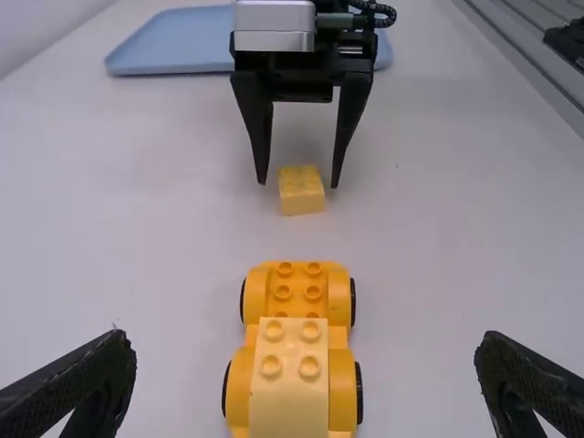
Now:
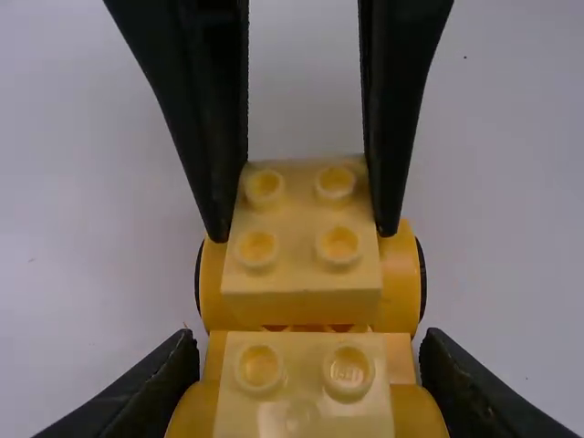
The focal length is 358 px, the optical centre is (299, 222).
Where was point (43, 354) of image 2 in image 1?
[143, 340]
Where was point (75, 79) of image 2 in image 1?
[147, 179]
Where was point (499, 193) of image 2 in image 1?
[406, 253]
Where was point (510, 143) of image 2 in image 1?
[418, 223]
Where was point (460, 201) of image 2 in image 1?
[382, 258]
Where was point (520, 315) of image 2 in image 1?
[407, 321]
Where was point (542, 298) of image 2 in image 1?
[421, 312]
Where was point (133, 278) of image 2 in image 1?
[191, 301]
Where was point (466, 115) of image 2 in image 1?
[394, 204]
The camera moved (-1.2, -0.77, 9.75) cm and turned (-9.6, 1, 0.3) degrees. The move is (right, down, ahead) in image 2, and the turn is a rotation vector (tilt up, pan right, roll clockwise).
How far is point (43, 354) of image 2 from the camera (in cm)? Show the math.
In image 1: (143, 340)
Lens distortion: small
With the camera's turn undone = (143, 340) rotated by (9.6, -1, -0.3) degrees = (142, 278)
Shift in x = 142 - 43 = 99 px
Pixels from centre = 142 - 299 = -157 px
Depth = (focal length * move right - pixels from centre * move ahead) / shift = (358 * (-1.2) - (-157) * 9.75) / 99 = (-429.6 - (-1530.75)) / 99 = 1101.15 / 99 = 11.1 cm
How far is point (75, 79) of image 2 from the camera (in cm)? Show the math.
In image 1: (147, 179)
Lens distortion: small
With the camera's turn undone = (147, 179) rotated by (9.6, -1, -0.3) degrees = (134, 117)
Shift in x = 134 - 75 = 59 px
Pixels from centre = 134 - 299 = -165 px
Depth = (focal length * move right - pixels from centre * move ahead) / shift = (358 * (-1.2) - (-165) * 9.75) / 59 = (-429.6 - (-1608.75)) / 59 = 1179.15 / 59 = 20.0 cm
